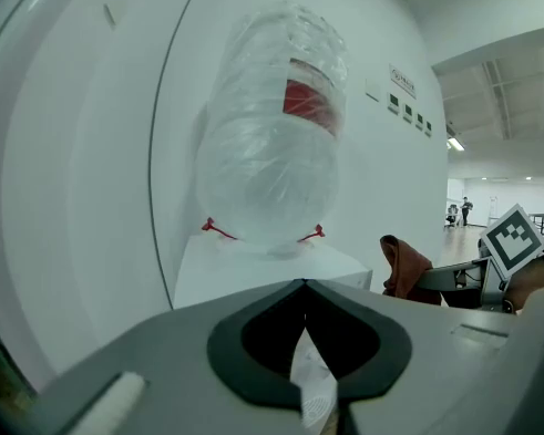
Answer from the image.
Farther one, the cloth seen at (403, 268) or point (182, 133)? point (182, 133)
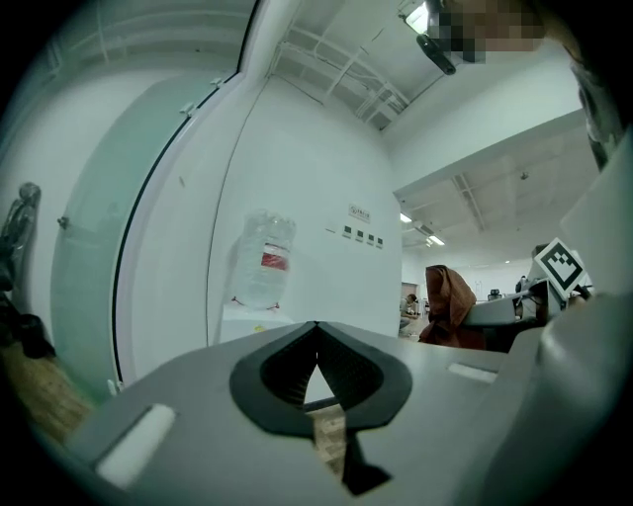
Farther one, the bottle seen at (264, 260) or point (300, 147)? point (300, 147)
